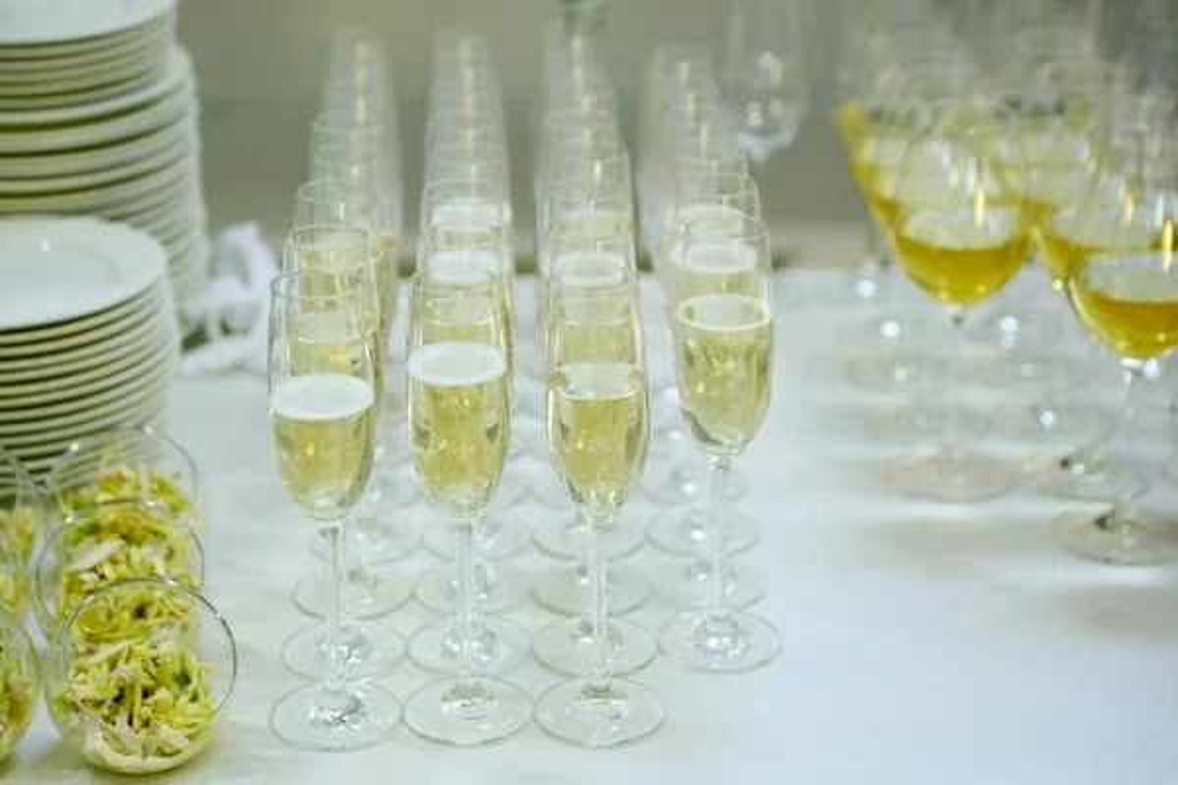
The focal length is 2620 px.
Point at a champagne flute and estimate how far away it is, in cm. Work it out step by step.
Location: (595, 479)
Edge pixels: (595, 275), (599, 746)
Size in pixels = sqrt((599 - 595)**2 + (746 - 275)**2) = 471 px
Actual size ~ 20.8 cm
Distance from the camera = focal length * actual size / size in pixels = 2620 * 20.8 / 471 = 115.7 cm
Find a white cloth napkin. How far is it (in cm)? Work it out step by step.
Location: (232, 305)
Edge pixels: (216, 373), (252, 224)
Size in pixels = sqrt((252 - 216)**2 + (373 - 224)**2) = 153 px
Actual size ~ 9.6 cm
Distance from the camera = focal length * actual size / size in pixels = 2620 * 9.6 / 153 = 164.4 cm
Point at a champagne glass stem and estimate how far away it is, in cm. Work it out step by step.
Location: (334, 662)
Edge pixels: (332, 523), (334, 713)
Size in pixels = sqrt((334 - 332)**2 + (713 - 523)**2) = 190 px
Actual size ~ 8.7 cm
Distance from the camera = focal length * actual size / size in pixels = 2620 * 8.7 / 190 = 120.0 cm
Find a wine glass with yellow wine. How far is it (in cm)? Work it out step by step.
Location: (324, 477)
Edge pixels: (317, 269), (336, 748)
Size in pixels = sqrt((336 - 317)**2 + (748 - 269)**2) = 479 px
Actual size ~ 21.3 cm
Distance from the camera = focal length * actual size / size in pixels = 2620 * 21.3 / 479 = 116.5 cm
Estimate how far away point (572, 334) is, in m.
1.155
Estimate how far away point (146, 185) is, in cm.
155.5
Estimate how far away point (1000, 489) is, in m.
1.416
